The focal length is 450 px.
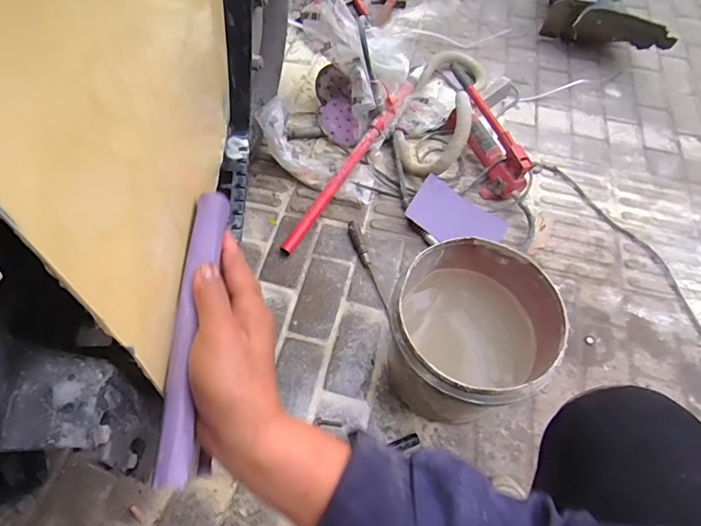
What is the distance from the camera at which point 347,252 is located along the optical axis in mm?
1057

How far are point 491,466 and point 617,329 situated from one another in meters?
0.412

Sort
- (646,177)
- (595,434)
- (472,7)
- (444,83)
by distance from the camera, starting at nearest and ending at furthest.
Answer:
1. (595,434)
2. (646,177)
3. (444,83)
4. (472,7)

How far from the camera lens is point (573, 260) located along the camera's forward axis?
1.065 m

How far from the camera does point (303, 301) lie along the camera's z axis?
0.974 m

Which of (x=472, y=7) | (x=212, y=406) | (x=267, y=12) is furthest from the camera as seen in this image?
(x=472, y=7)

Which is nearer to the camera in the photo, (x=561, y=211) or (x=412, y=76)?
(x=561, y=211)

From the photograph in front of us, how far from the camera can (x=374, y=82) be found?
1141 mm

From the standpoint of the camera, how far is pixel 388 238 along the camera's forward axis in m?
1.075

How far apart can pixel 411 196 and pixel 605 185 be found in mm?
526

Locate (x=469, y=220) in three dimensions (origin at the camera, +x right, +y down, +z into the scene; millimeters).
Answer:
(288, -103, 1099)

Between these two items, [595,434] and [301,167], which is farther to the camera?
[301,167]

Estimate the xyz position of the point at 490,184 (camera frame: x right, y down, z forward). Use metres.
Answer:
(0.352, -0.199, 1.141)

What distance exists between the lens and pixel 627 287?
1.032 m

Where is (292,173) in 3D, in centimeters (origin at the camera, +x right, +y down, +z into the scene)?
(-14.8, -22.7, 113.9)

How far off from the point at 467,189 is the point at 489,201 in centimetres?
6.8

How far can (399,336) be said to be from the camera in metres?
0.681

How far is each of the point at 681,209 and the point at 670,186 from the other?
0.355 ft

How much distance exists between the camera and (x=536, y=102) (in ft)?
4.552

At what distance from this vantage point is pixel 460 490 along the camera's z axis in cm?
33.4

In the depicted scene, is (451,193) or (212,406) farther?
(451,193)

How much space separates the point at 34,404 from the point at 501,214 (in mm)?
1072

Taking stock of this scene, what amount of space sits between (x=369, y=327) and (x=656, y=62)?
138.9 cm
